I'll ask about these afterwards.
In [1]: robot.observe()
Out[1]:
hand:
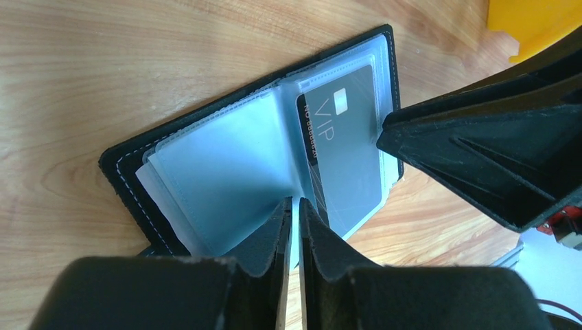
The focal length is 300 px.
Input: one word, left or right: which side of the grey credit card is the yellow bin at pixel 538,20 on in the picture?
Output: right
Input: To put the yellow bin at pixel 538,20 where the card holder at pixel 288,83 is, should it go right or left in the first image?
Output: left
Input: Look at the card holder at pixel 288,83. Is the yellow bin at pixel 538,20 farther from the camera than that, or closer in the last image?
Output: farther
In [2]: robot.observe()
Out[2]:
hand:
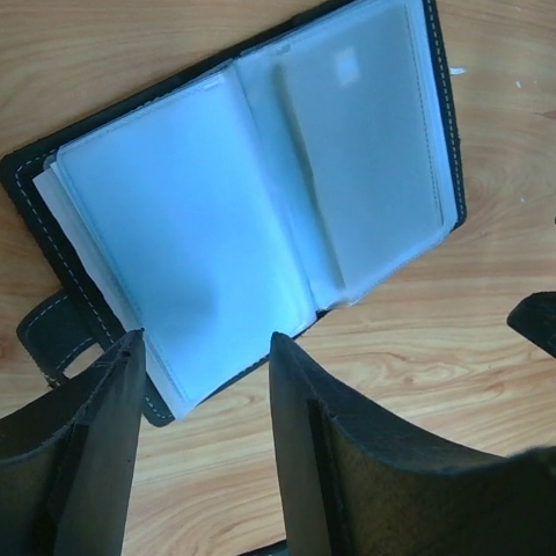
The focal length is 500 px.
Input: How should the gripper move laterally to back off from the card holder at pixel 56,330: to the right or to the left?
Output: right
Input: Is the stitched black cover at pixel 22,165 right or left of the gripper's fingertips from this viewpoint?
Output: left
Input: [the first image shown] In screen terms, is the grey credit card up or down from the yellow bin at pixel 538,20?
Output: down
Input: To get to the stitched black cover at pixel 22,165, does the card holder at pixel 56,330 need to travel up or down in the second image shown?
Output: up
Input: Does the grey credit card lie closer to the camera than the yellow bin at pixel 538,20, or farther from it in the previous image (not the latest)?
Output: closer
